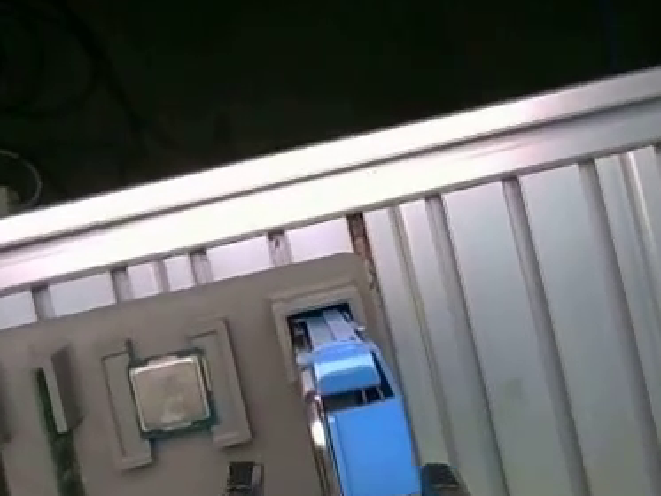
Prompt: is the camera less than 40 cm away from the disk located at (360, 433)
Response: Yes

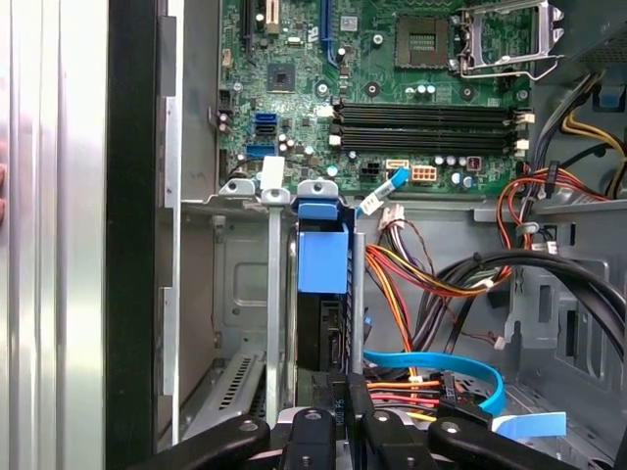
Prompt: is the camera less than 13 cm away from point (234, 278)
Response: No

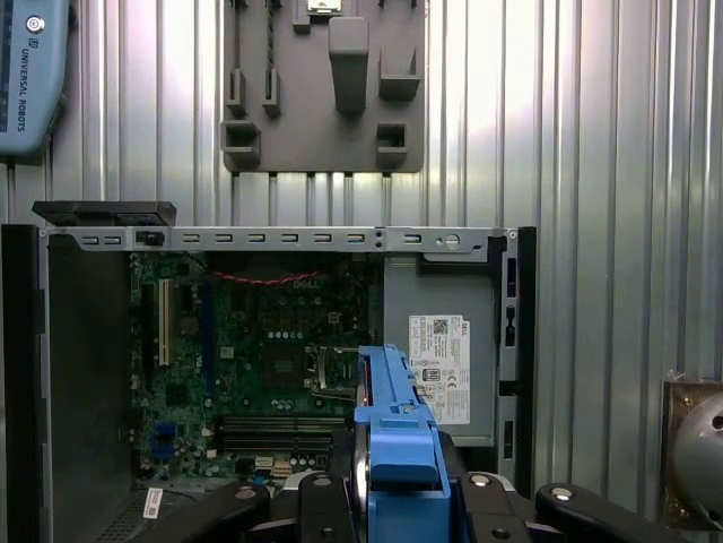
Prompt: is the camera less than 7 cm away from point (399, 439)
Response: No

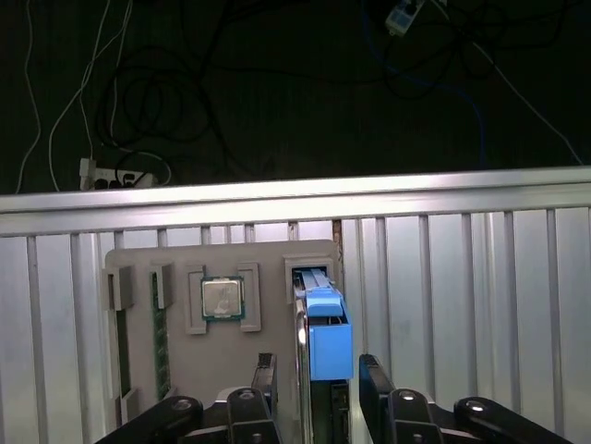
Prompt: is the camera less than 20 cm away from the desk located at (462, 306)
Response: No

